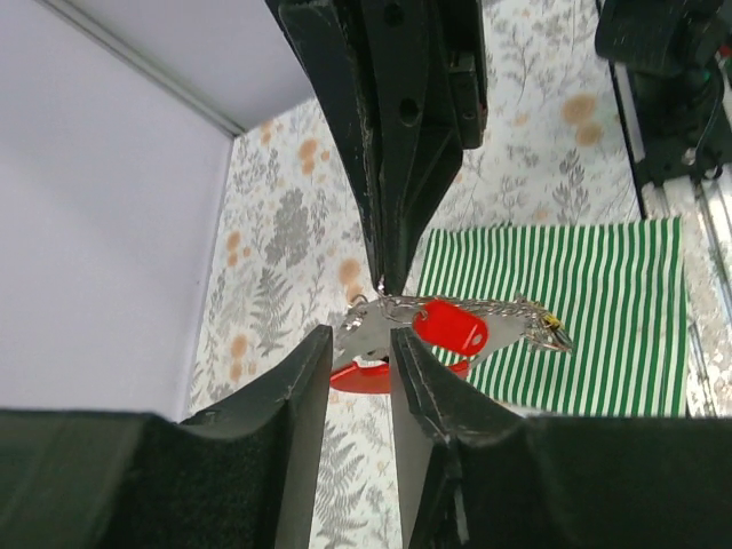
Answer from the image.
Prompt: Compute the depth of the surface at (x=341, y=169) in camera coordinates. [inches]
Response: 28.5 inches

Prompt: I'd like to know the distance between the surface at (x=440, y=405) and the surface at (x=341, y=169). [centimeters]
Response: 67.7 centimeters

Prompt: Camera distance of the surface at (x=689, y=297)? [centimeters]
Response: 39.2 centimeters

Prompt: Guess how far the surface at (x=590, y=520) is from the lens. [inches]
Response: 1.1 inches

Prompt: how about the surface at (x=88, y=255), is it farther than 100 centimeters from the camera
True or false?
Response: false

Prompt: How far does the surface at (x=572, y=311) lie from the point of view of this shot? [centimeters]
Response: 44.3 centimeters

